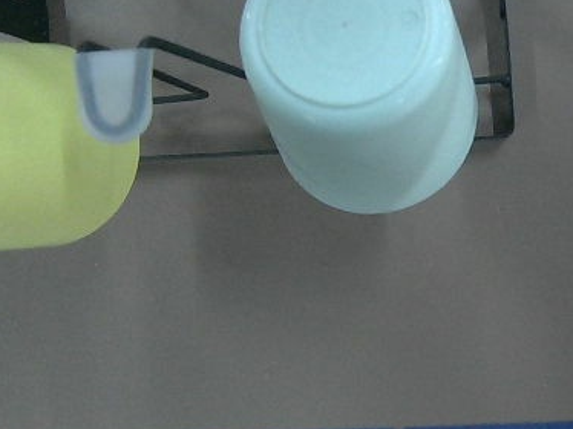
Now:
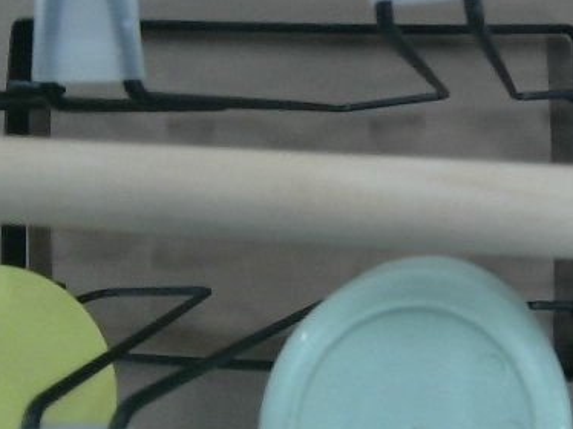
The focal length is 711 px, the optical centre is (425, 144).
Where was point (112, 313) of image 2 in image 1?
hidden
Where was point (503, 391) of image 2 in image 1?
out of view
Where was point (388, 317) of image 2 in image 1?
out of view
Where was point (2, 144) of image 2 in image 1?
out of view
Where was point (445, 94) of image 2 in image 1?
out of view
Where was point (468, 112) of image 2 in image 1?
out of view
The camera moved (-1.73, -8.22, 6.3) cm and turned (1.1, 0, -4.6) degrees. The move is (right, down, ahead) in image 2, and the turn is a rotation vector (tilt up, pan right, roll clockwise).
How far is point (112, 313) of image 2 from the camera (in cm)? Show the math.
Match in image 1: hidden, so can't triangulate
Estimated depth ≈ 28.9 cm
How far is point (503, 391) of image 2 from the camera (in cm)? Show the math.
Match in image 1: out of view, so can't triangulate
Estimated depth ≈ 12.9 cm
